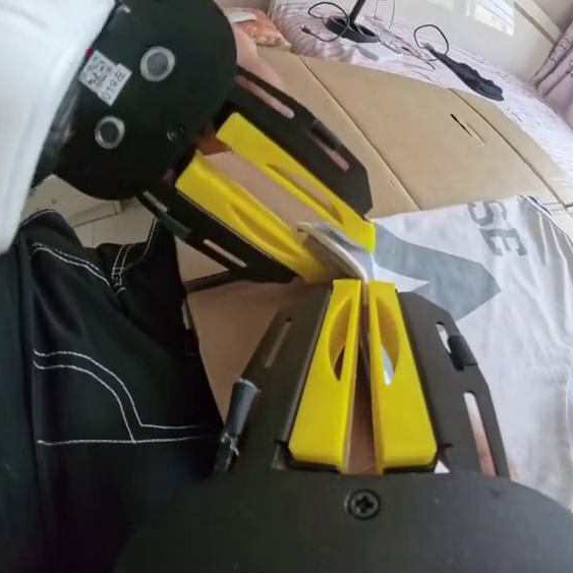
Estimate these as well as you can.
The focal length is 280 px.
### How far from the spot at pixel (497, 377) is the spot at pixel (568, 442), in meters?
It's about 0.144 m.

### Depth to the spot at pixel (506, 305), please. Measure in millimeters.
341 mm.

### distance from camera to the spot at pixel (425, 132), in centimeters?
It's about 59.5 cm away.

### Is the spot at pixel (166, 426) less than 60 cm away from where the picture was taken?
yes

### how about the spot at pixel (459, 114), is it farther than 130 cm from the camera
no

